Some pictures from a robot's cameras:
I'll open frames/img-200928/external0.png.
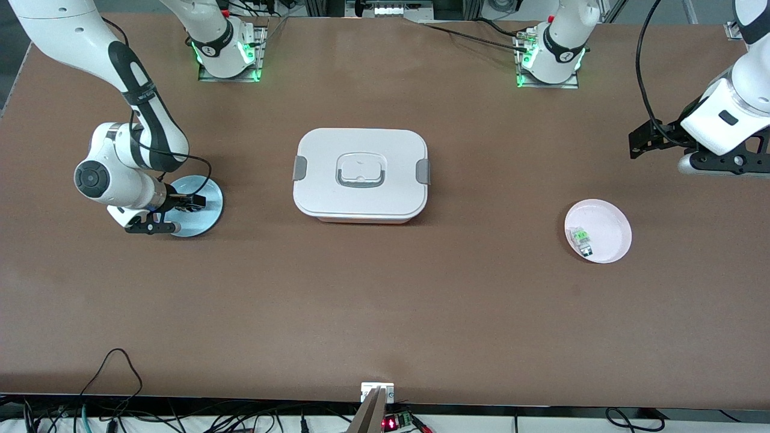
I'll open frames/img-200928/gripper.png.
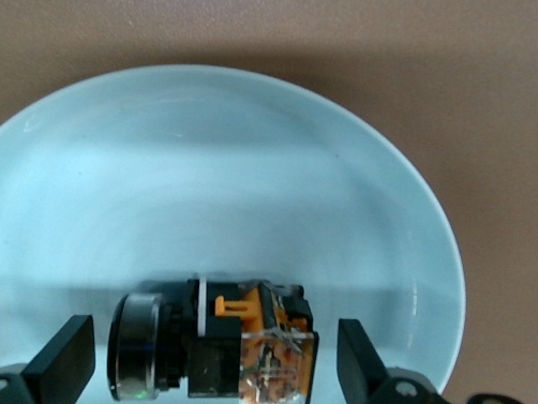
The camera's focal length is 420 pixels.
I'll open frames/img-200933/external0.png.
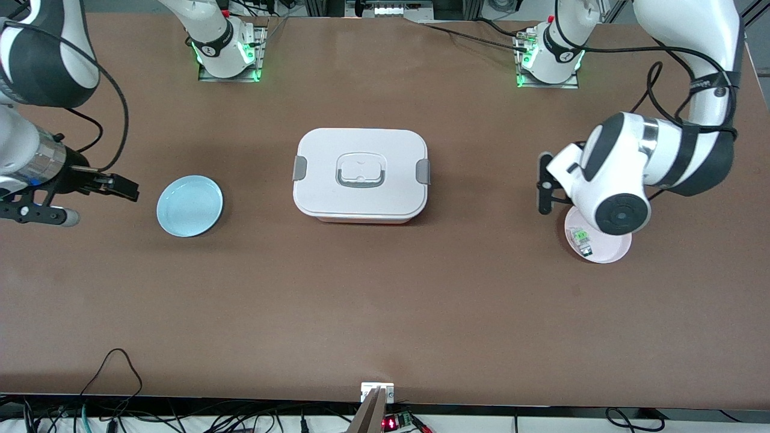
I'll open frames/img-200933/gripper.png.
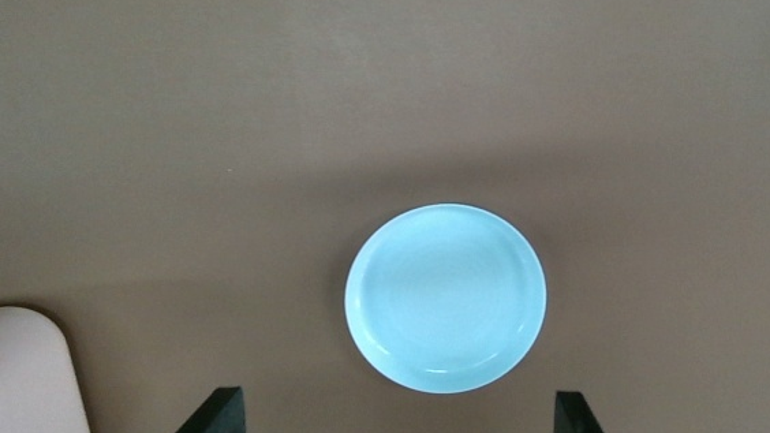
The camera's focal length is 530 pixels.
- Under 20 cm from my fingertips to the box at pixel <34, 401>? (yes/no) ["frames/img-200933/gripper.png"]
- no
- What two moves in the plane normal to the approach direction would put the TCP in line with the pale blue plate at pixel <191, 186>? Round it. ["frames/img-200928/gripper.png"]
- Just 1 cm left and 6 cm up.
